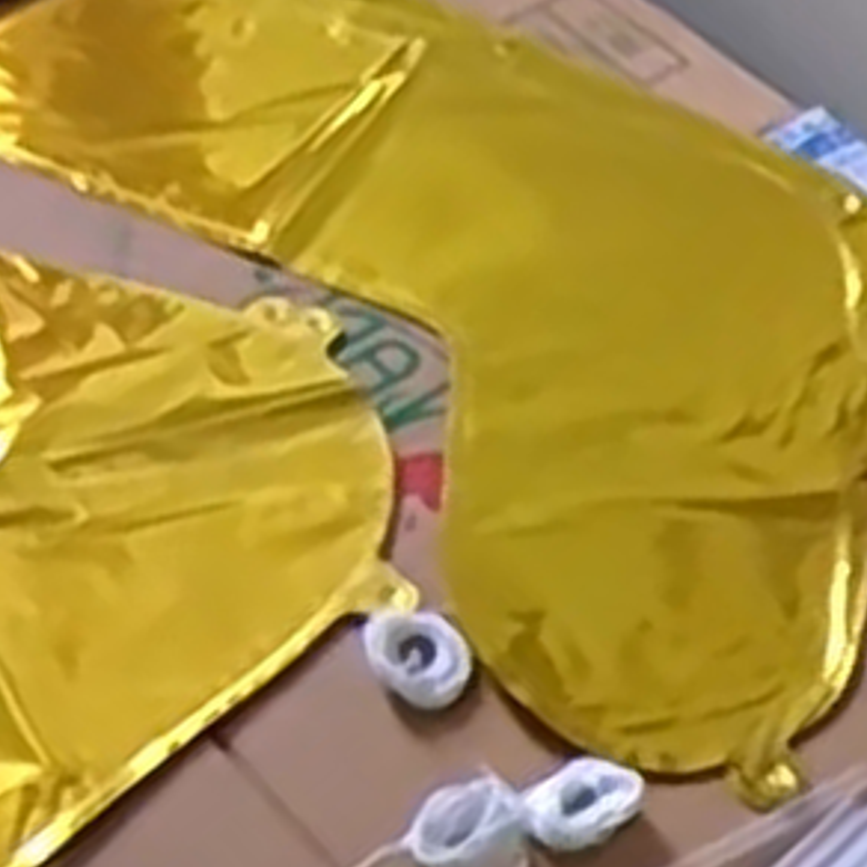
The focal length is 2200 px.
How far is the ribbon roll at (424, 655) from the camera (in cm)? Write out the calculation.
Edges: (365, 657), (473, 657)
Real span ≈ 2.9 cm
Span in the image = 473 − 365 = 108 px
Depth = focal length × real span ÷ span in the image = 2200 × 2.9 ÷ 108 = 59.1 cm
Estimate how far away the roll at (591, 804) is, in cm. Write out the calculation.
Edges: (521, 800), (642, 800)
Real span ≈ 3.1 cm
Span in the image = 642 − 521 = 121 px
Depth = focal length × real span ÷ span in the image = 2200 × 3.1 ÷ 121 = 56.4 cm
